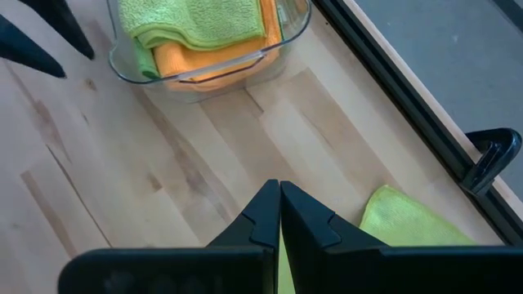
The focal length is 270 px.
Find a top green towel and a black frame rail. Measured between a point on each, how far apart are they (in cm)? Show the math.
Top green towel: at (207, 24), depth ≈ 25.2 cm
Black frame rail: at (472, 175), depth ≈ 27.5 cm
Gap across the image ≈ 30.9 cm
Depth gap = 27.5 − 25.2 = 2.3 cm
Distance = √(gap across the image² + depth gap²) = √(30.9² + 2.3²) = 31.0 cm
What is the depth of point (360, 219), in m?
0.292
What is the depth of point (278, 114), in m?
0.307
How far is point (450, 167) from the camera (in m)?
0.290
